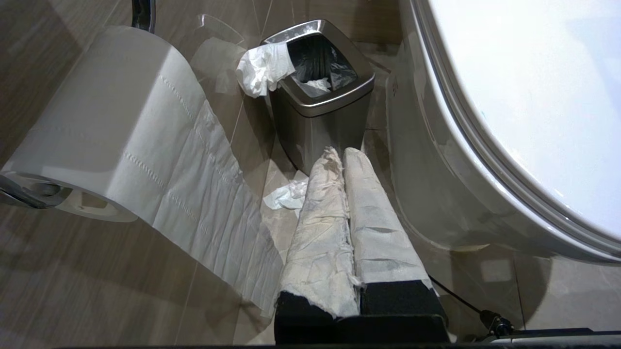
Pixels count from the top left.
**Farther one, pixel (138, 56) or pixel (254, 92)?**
Farther: pixel (254, 92)

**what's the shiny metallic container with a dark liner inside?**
a small trash bin

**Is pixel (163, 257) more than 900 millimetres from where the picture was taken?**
No.

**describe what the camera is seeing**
A gripper with two paper-like wrapped fingers points at the floor of a bathroom, with a hanging toilet paper roll on the left, a small trash bin at the top and a toilet on the right.

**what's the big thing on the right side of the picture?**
It's a white toilet.

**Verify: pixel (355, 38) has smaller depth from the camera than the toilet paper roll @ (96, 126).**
No.

